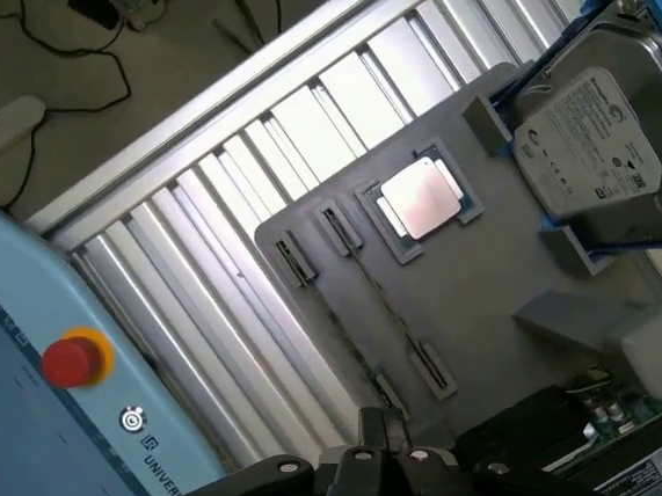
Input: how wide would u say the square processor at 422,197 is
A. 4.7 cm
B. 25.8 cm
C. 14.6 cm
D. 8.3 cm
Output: A.
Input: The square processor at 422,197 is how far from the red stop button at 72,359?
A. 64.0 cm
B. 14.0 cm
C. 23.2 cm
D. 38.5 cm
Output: C.
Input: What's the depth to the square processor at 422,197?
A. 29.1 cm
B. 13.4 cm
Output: A.
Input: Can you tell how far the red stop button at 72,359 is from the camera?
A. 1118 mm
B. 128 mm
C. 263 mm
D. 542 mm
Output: C.
